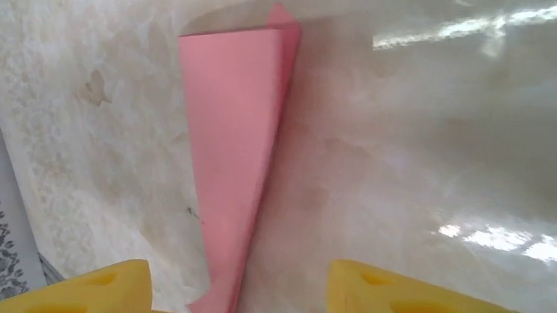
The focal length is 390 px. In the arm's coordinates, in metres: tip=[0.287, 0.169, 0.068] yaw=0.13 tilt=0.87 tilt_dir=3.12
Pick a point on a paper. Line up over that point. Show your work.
Paper: pixel (235, 72)
Going straight down, the gripper lands at: (379, 194)
Gap right in the image ≈ -0.062 m
Gap up in the image ≈ 0.033 m
Image right, in the arm's axes = (cos(yaw), sin(yaw)) = (cos(0.13), sin(0.13)) = (0.992, 0.130)
Image up, in the arm's axes = (-sin(yaw), cos(yaw)) = (-0.130, 0.992)
Move = gap right * image right + gap up * image up = -0.062 * (0.992, 0.130) + 0.033 * (-0.130, 0.992) = (-0.066, 0.025) m
New position = tip + move = (0.287, 0.169) + (-0.066, 0.025) = (0.221, 0.194) m
Distance to move = sqrt((-0.066)^2 + 0.025^2) = 0.071 m
Lined up before the move (within 0.02 m)? 0.071 >= 0.02, so no
